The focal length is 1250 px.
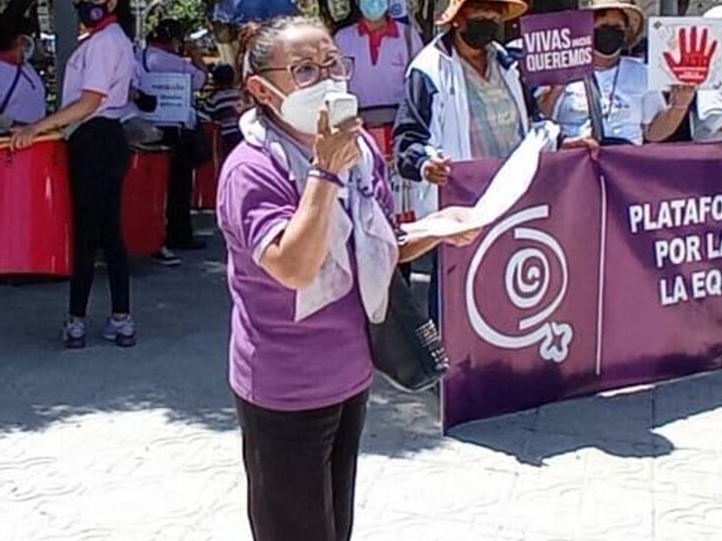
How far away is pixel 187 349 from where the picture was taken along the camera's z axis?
6.11 meters

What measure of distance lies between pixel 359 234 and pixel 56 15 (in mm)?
6464

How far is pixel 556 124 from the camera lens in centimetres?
576

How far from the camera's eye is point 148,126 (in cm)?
829

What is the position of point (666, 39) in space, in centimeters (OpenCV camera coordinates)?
(120, -93, 522)

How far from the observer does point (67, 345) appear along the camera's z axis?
6.09 metres

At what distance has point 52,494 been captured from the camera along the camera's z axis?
4181mm

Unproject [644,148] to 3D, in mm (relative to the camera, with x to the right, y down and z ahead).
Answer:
(1142, -504, 5362)

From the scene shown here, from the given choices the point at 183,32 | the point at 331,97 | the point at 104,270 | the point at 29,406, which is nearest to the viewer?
the point at 331,97

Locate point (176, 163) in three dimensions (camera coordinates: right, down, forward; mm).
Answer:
(-1316, -767, 8848)

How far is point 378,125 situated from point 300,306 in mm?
4815

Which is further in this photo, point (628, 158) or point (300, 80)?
point (628, 158)

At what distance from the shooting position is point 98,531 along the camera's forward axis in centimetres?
388

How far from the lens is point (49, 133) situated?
5.95 metres

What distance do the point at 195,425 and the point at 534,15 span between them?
215cm

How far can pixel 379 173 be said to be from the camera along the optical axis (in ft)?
8.93

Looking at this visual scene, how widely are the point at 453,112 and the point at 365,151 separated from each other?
2319 millimetres

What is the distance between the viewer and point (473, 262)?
4.79 meters

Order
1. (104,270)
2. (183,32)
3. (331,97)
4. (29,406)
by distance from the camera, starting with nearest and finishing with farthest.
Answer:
(331,97), (29,406), (104,270), (183,32)

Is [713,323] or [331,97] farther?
[713,323]

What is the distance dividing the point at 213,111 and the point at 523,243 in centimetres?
501

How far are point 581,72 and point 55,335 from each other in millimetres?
2935

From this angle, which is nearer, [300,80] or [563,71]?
[300,80]
